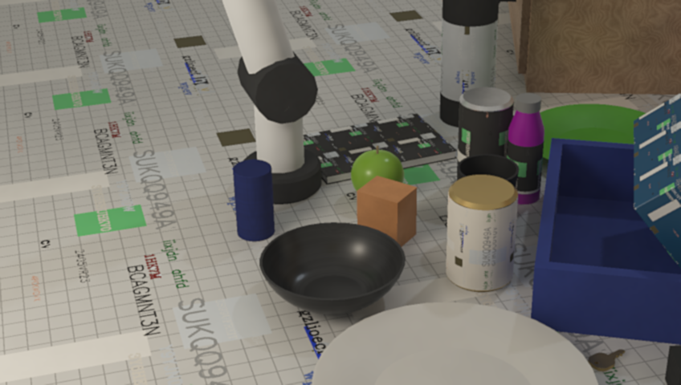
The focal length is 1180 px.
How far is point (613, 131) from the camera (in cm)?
161.8
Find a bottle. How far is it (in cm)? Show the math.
Pixel: (527, 146)
Edges: (522, 204), (528, 93)
Size in pixels = √((528 − 522)² + (204 − 93)²) = 111 px
Actual size ≈ 14.0 cm
Depth = focal length × actual size ÷ size in pixels = 1180 × 14.0 ÷ 111 = 148.8 cm
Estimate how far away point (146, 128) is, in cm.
166.3
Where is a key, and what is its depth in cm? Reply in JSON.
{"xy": [604, 360], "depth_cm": 117.0}
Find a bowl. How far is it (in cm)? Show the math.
Pixel: (332, 266)
Edges: (260, 268), (403, 268)
Size in pixels = 403 − 260 = 143 px
Actual size ≈ 15.3 cm
Depth = focal length × actual size ÷ size in pixels = 1180 × 15.3 ÷ 143 = 126.3 cm
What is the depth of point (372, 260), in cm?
131.4
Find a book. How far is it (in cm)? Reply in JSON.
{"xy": [383, 133], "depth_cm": 160.9}
